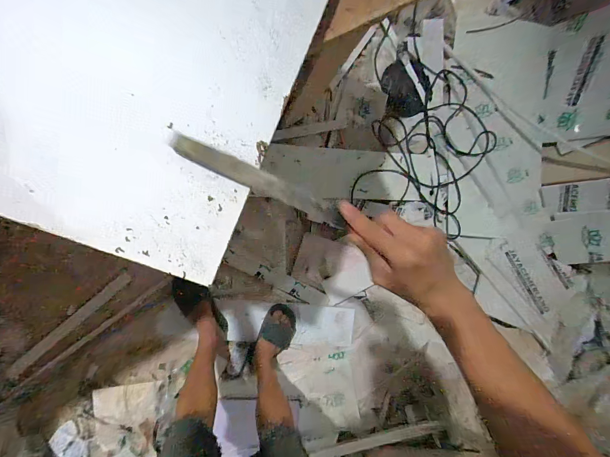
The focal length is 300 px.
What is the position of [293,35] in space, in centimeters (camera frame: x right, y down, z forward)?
(-1.1, -19.1, 29.3)

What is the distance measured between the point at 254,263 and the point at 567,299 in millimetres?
1147

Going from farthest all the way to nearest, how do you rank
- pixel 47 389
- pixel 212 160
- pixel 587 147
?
pixel 587 147 → pixel 47 389 → pixel 212 160

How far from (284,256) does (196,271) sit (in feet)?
2.678

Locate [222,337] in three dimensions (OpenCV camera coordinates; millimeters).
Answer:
(-300, 398, 1086)

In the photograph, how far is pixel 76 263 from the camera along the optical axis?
1.010m

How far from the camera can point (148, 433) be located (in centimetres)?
104.3

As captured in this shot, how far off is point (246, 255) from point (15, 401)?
88.6 centimetres

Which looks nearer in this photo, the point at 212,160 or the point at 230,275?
the point at 212,160

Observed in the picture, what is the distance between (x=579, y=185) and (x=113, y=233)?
4.685 ft

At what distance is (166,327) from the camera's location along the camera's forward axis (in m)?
1.076

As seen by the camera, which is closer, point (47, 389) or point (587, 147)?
point (47, 389)

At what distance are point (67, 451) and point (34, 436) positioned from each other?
0.120 meters

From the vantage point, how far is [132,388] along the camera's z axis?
1043 millimetres

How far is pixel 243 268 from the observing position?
1109 millimetres

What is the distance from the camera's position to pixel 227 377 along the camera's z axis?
1.076 meters

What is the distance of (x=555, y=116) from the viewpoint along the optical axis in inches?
46.79

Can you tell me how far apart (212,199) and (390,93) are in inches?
40.22

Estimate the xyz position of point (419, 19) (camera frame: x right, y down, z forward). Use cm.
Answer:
(41.6, -75.8, 108.0)

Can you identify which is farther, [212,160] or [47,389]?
[47,389]

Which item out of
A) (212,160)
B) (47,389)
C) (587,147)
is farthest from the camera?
(587,147)

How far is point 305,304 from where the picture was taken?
3.690 feet

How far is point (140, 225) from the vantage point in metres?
0.287
